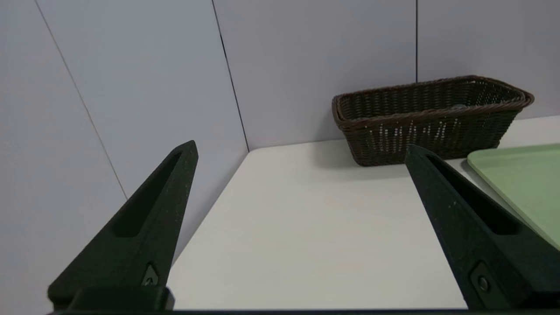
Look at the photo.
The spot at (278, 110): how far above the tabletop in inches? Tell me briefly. Measured up from the tabletop, the spot at (278, 110) is at 3.6 inches.
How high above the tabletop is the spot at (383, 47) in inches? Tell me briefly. Relative to the tabletop, the height of the spot at (383, 47) is 7.4 inches.
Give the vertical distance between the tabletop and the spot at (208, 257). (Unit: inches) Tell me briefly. The spot at (208, 257) is 0.0 inches above the tabletop.
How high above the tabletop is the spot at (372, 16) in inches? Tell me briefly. The spot at (372, 16) is 9.9 inches above the tabletop.
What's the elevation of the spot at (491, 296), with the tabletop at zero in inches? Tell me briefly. Measured up from the tabletop, the spot at (491, 296) is at 6.7 inches.
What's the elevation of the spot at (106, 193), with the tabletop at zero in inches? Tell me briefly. Measured up from the tabletop, the spot at (106, 193) is at 5.2 inches.
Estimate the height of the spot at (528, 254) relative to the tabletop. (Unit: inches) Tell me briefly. Relative to the tabletop, the height of the spot at (528, 254) is 7.2 inches.
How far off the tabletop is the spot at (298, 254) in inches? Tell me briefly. Measured up from the tabletop, the spot at (298, 254) is at 0.0 inches.
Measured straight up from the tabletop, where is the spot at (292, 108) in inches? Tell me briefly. Measured up from the tabletop, the spot at (292, 108) is at 3.6 inches.
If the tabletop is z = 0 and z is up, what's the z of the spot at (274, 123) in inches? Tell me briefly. Relative to the tabletop, the height of the spot at (274, 123) is 2.4 inches.
